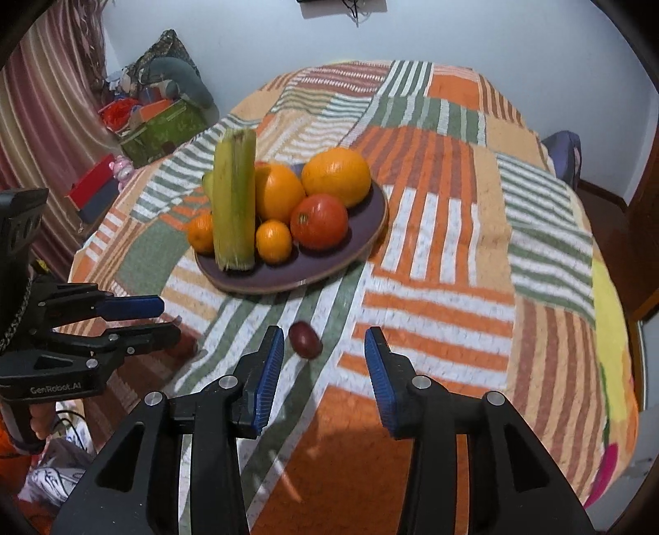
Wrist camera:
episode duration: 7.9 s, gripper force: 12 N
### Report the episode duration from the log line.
7.9 s

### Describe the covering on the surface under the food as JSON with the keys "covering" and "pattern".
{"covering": "cloth", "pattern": "multicoloured striped patchwork"}

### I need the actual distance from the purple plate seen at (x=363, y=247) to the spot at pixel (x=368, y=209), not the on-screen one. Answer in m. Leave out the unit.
0.059

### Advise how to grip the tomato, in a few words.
gently, without squeezing hard

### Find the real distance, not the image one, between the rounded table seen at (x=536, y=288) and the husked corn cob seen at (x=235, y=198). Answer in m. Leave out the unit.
0.252

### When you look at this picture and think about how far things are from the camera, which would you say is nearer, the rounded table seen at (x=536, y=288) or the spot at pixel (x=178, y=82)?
rounded table seen at (x=536, y=288)

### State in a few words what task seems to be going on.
robot arms handling fruit and vegetables

